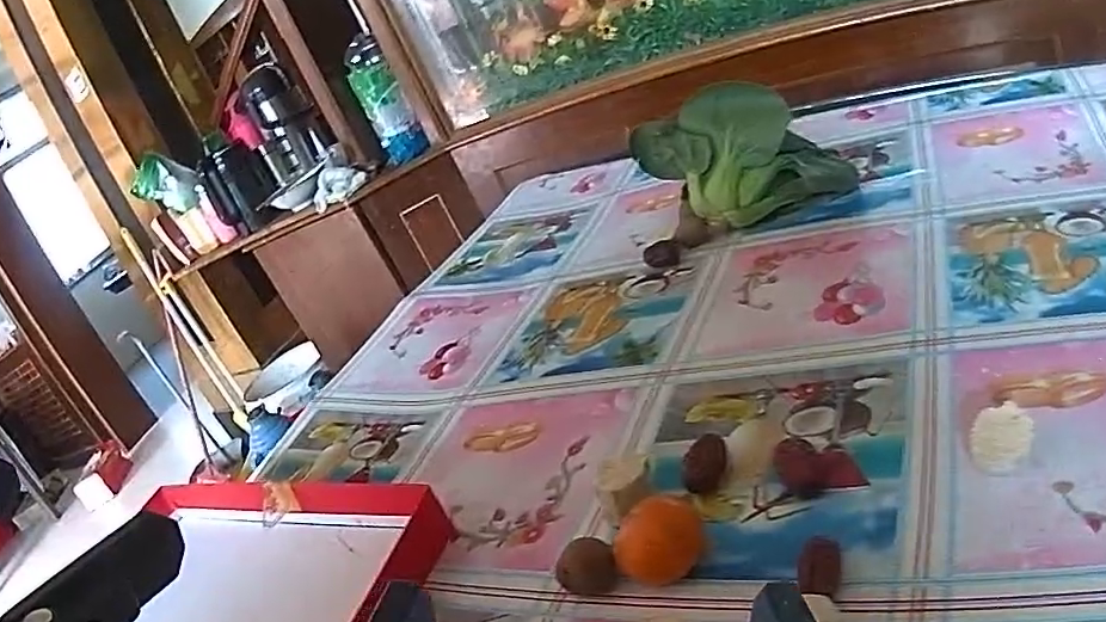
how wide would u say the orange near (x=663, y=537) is 32 mm.
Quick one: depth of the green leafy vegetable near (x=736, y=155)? 455 mm.
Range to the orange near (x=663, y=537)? 254 mm.
